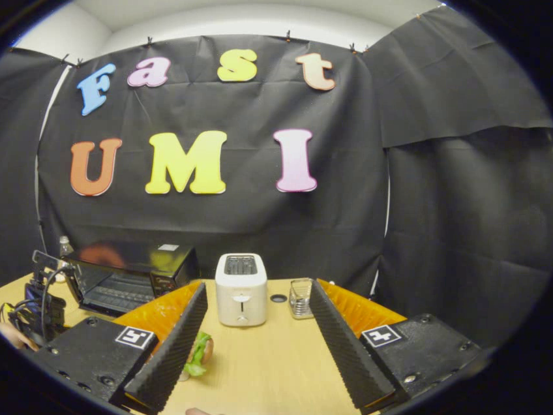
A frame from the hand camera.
depth from camera for point (272, 295)
a) 27.2 inches
b) 81.8 inches
c) 47.2 inches
a
camera to the toaster near (240, 288) distance pls
a) 18.2 inches
b) 8.4 inches
c) 3.9 inches
a
Depth to point (152, 188), please.
a) 7.7 inches
b) 19.2 inches
c) 12.2 inches
d) 30.4 inches
d
From the camera, how far is point (227, 197)?
a) 250.0 inches
b) 127.0 inches
c) 32.8 inches
d) 64.5 inches
c
Point (150, 330) and point (257, 303): which one is nearer to the camera?
a) point (150, 330)
b) point (257, 303)
a
Along the viewing direction, how far away is point (261, 250)?
a) 69.1 inches
b) 17.0 inches
c) 34.3 inches
c
Let me know the depth of point (395, 288).
a) 31.9 inches
b) 53.6 inches
a
